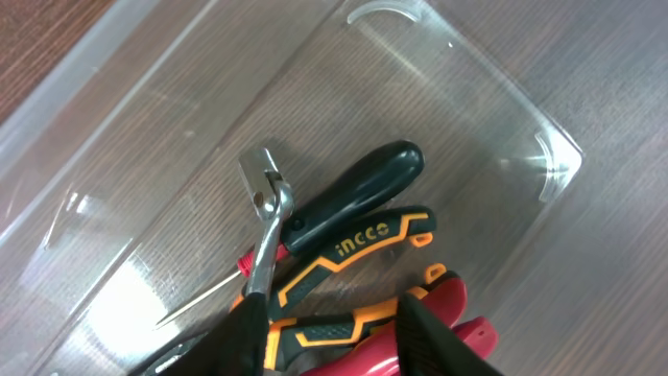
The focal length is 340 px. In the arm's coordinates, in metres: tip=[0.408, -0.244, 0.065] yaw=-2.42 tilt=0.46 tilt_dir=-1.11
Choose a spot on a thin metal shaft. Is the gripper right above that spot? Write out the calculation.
Thin metal shaft: at (221, 283)
Spot straight below the gripper: (316, 264)
Error right in the image ≈ -0.043 m
Error up in the image ≈ -0.013 m
Image right, in the arm's axes = (cos(yaw), sin(yaw)) = (cos(-2.42), sin(-2.42)) = (-0.751, -0.661)
Image up, in the arm's axes = (-sin(yaw), cos(yaw)) = (0.661, -0.751)
Move = error right · image right + error up · image up = -0.043 · (-0.751, -0.661) + (-0.013) · (0.661, -0.751) = (0.024, 0.038) m
Target = tip + move = (0.408, -0.244) + (0.024, 0.038) = (0.432, -0.206) m
Length of the move = √(0.024² + 0.038²) = 0.045 m
Lined up (within 0.02 m)? 0.045 ≥ 0.02, so no
